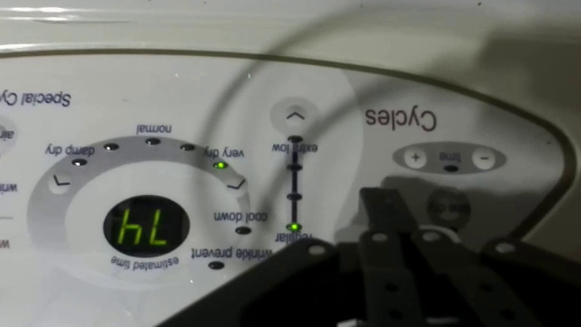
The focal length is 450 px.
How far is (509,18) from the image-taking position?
212mm

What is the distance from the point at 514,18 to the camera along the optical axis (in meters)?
0.212

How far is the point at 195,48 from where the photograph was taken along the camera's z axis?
0.205m

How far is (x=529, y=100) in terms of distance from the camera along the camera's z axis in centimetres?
20.0

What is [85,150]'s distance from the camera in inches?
7.52

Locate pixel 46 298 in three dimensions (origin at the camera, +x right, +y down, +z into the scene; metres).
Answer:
(-0.095, 0.053, 0.179)

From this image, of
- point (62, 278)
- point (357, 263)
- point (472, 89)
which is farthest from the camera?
point (472, 89)

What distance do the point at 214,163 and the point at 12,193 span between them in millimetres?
82

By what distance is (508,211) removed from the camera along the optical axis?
0.610 feet

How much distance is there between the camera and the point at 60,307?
178 mm

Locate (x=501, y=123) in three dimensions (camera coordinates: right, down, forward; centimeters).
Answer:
(9.3, -1.8, 19.6)

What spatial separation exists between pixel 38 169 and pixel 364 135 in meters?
0.137

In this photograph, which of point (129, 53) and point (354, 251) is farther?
point (129, 53)

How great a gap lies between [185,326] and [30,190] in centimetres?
12.9

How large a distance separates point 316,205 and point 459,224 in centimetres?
5.9

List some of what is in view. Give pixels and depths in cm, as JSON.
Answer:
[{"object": "panel", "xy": [58, 319], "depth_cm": 17.8}, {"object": "lit green display", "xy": [145, 225], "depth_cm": 18.5}, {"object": "round button", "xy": [448, 209], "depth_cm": 18.6}]

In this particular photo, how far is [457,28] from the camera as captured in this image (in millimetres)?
212

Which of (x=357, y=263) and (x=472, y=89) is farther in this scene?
(x=472, y=89)
